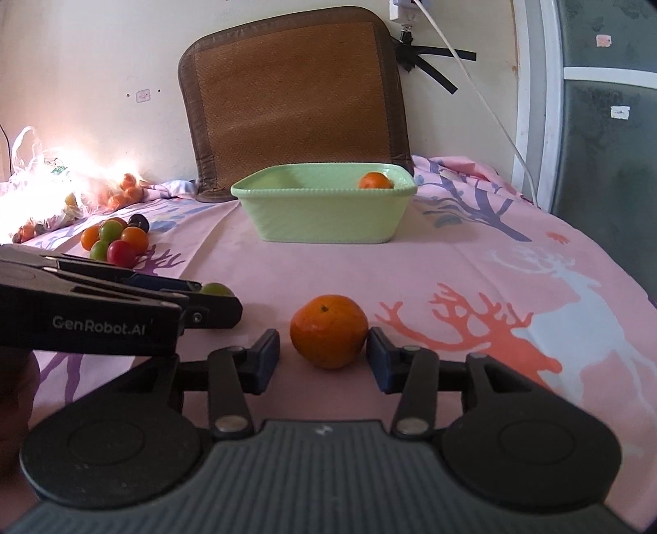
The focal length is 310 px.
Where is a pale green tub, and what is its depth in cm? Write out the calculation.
Position in the image: (304, 203)
Opposite edges: (241, 203), (407, 203)
Size in the image = 407 - 241 = 166 px
Physical size ≈ 14.5 cm
Depth = focal length × physical size / size in the image = 310 × 14.5 / 166 = 27.1 cm
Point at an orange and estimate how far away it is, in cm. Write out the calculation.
Position in the image: (329, 329)
Opposite edges: (303, 357), (356, 304)
Size in the image = √((356 - 303)² + (357 - 304)²) = 75 px
Physical size ≈ 3.3 cm
Depth = focal length × physical size / size in the image = 310 × 3.3 / 75 = 13.6 cm
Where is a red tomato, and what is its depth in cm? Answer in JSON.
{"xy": [122, 254], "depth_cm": 23.9}
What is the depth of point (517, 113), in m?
0.471
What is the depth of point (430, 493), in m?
0.037
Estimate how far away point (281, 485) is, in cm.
4.0
